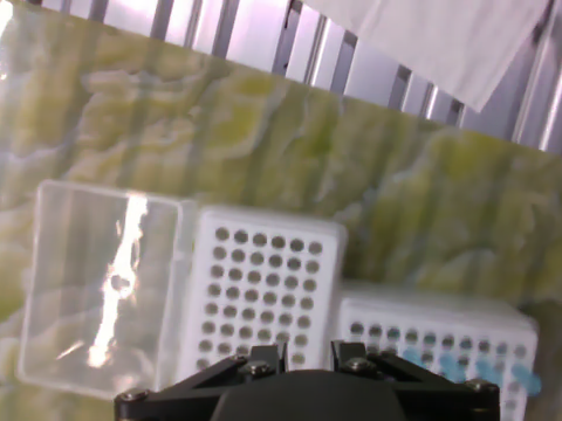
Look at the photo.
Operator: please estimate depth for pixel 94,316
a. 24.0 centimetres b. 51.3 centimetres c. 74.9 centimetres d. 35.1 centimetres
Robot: d.
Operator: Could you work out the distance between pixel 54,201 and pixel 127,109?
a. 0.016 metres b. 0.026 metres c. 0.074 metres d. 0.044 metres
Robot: c.
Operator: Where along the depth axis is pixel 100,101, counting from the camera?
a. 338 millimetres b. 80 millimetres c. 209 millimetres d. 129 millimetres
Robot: a.
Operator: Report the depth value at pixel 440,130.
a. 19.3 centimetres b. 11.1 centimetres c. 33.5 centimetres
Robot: c.
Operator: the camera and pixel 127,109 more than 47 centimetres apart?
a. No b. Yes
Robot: a.
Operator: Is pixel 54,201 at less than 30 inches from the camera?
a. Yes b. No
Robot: a.
